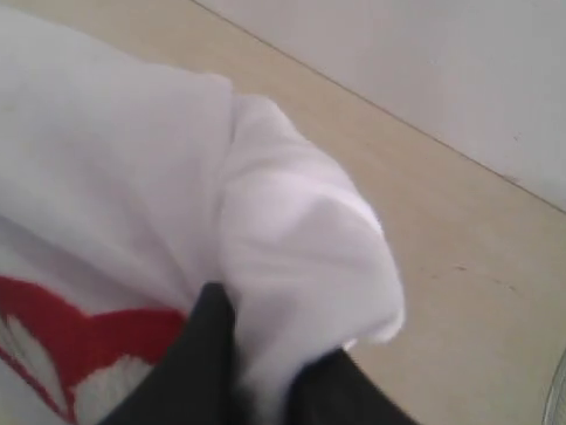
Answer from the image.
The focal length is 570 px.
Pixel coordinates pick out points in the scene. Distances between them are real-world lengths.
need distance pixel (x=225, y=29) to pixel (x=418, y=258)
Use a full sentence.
Taking depth into account, pixel (x=225, y=29) and pixel (x=418, y=258) are 40.9 cm apart.
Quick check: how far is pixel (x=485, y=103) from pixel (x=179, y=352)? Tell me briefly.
Pixel (x=485, y=103) and pixel (x=179, y=352) are 54.4 cm apart.
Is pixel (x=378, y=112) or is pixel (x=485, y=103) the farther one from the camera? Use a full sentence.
Measured from the camera, the farther of pixel (x=378, y=112) and pixel (x=485, y=103) is pixel (x=378, y=112).
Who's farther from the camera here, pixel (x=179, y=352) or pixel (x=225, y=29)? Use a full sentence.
Comparing pixel (x=179, y=352) with pixel (x=225, y=29), the object at greater depth is pixel (x=225, y=29).
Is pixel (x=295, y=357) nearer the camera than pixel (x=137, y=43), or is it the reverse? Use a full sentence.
The nearer to the camera, of pixel (x=295, y=357) and pixel (x=137, y=43), is pixel (x=295, y=357).
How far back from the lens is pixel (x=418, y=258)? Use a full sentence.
Seen from the camera, pixel (x=418, y=258) lies at a depth of 60.0 cm.
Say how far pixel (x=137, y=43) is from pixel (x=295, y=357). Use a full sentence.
The segment joining pixel (x=137, y=43) and pixel (x=295, y=357) has a length of 76.1 cm.
